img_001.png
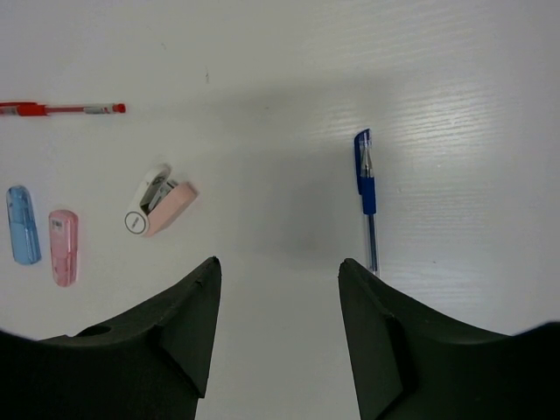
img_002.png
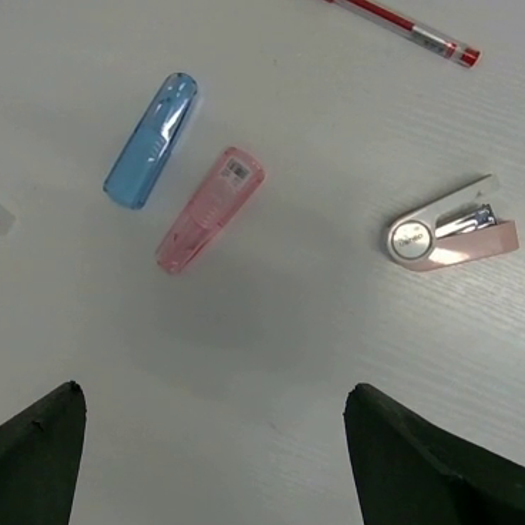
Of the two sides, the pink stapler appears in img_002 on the right.
